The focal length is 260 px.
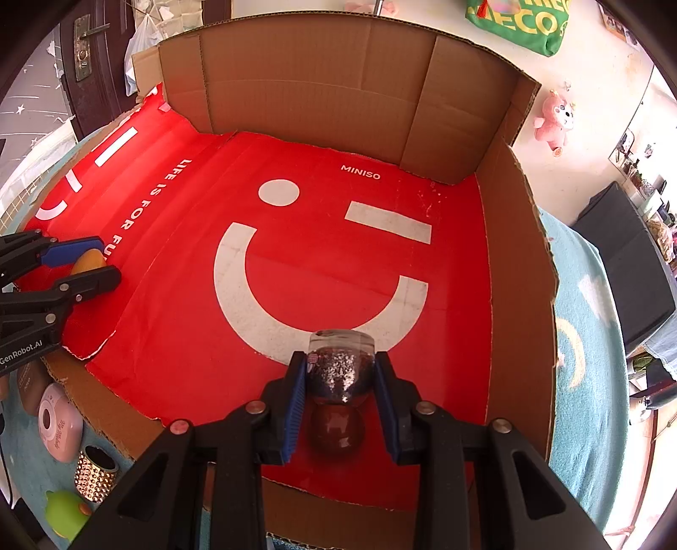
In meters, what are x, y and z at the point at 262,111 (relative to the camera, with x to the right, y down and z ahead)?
(-0.075, -0.177, 0.200)

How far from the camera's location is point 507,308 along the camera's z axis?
0.107 metres

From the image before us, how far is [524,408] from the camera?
2.77 inches

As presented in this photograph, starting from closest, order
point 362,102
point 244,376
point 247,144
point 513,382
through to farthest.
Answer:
point 513,382 → point 244,376 → point 362,102 → point 247,144

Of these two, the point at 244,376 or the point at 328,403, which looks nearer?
the point at 328,403

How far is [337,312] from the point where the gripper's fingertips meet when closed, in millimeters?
31

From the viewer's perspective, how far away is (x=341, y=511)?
8.6cm

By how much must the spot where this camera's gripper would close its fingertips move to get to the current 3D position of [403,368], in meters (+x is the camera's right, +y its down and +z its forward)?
(0.033, 0.003, 0.003)

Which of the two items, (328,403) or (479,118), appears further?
(479,118)

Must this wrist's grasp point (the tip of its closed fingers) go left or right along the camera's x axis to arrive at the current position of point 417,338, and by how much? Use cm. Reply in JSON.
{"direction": "right", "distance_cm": 4.3}

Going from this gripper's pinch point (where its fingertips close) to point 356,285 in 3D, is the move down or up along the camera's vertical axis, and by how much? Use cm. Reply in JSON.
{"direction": "up", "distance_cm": 4.1}

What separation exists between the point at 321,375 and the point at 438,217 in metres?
0.158

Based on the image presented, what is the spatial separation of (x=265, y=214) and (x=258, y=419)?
5.63 inches

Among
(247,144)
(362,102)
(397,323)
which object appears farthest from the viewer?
(247,144)

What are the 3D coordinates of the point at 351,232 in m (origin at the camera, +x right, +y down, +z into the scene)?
(0.009, -0.042, 0.176)

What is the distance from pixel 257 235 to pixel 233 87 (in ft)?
0.561

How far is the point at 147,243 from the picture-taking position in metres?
0.149

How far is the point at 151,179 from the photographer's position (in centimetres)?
18.6

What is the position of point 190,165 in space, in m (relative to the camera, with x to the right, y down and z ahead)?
(-0.144, -0.124, 0.198)

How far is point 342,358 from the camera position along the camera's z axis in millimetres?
103

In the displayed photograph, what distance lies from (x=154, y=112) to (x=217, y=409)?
310 mm

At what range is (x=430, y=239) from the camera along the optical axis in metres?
0.181

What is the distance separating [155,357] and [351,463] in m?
0.118

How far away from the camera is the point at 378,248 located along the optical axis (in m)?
0.172

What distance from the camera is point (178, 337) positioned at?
12.4cm

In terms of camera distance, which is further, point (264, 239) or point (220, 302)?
point (264, 239)

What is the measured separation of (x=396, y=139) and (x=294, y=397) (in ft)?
0.698
